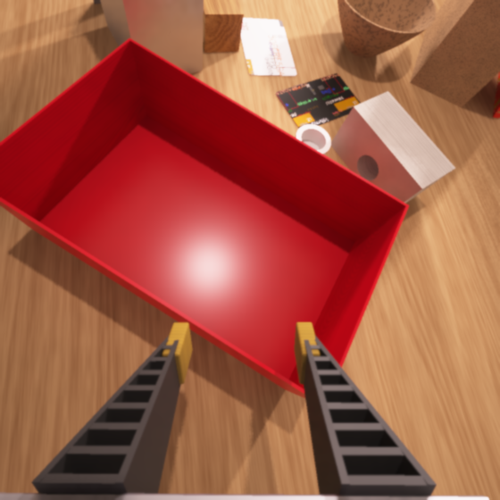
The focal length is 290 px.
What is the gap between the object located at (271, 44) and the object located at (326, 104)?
1.3 cm

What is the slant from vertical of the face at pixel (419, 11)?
29 deg

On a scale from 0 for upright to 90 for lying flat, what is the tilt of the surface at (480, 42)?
0 deg

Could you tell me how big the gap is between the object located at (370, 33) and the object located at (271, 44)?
6.0 cm

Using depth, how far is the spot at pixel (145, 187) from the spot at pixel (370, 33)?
27.5 cm

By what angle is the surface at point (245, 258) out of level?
0 deg

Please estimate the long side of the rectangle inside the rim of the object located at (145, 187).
22.3 cm

